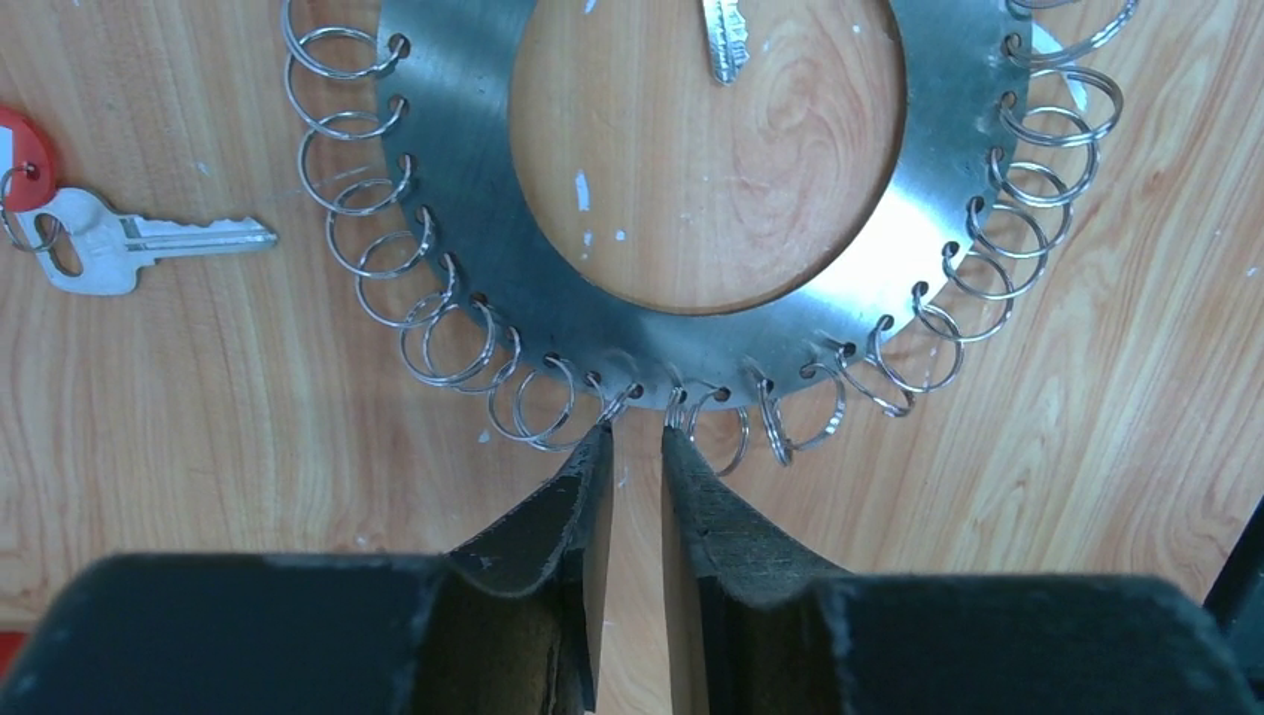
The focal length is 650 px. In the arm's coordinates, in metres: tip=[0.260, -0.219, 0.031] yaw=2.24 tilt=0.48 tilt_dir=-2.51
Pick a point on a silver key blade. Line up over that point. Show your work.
Silver key blade: pixel (731, 55)
Spot straight below the gripper: (636, 399)
Gap right in the image ≈ 0.020 m
Gap up in the image ≈ 0.081 m
Image right, in the arm's axes = (cos(yaw), sin(yaw)) = (cos(2.24), sin(2.24)) = (-0.620, 0.784)
Image up, in the arm's axes = (-sin(yaw), cos(yaw)) = (-0.784, -0.620)
Move = gap right × image right + gap up × image up = 0.020 × (-0.620, 0.784) + 0.081 × (-0.784, -0.620) = (-0.076, -0.035) m
New position = tip + move = (0.260, -0.219) + (-0.076, -0.035) = (0.184, -0.254) m
Distance to move = √((-0.076)² + (-0.035)²) = 0.084 m
Lined up before moving (within 0.02 m)? 0.084 ≥ 0.02, so no
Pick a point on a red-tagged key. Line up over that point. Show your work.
Red-tagged key: pixel (38, 189)
Spot straight below the gripper: (636, 399)
Gap right in the image ≈ -0.129 m
Gap up in the image ≈ 0.053 m
Image right, in the arm's axes = (cos(yaw), sin(yaw)) = (cos(2.24), sin(2.24)) = (-0.620, 0.784)
Image up, in the arm's axes = (-sin(yaw), cos(yaw)) = (-0.784, -0.620)
Move = gap right × image right + gap up × image up = -0.129 × (-0.620, 0.784) + 0.053 × (-0.784, -0.620) = (0.038, -0.134) m
New position = tip + move = (0.260, -0.219) + (0.038, -0.134) = (0.298, -0.353) m
Distance to move = √(0.038² + (-0.134)²) = 0.139 m
Lined up before moving (within 0.02 m)? 0.139 ≥ 0.02, so no
